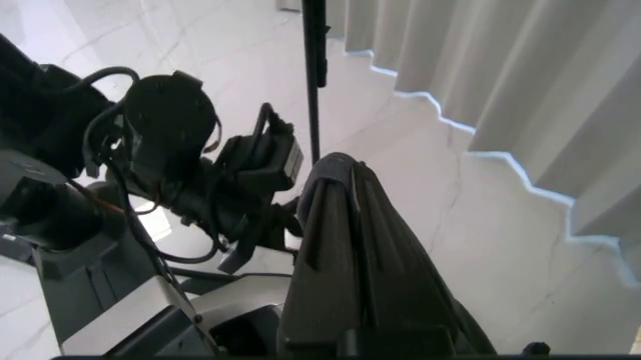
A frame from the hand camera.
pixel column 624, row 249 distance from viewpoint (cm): 89
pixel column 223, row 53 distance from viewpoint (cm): 161
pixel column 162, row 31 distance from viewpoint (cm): 176
